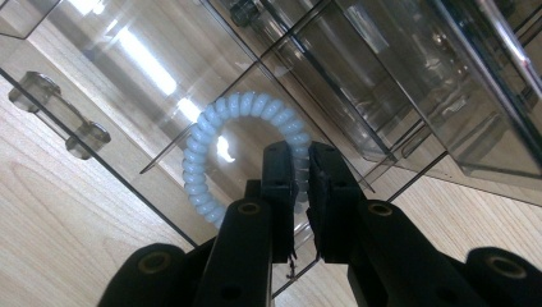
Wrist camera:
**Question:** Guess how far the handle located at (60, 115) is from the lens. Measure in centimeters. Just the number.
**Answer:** 9.6

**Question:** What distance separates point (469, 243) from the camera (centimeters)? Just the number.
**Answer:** 19.4

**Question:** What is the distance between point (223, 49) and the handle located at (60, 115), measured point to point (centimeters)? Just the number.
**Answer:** 8.4

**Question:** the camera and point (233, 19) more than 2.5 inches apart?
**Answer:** yes

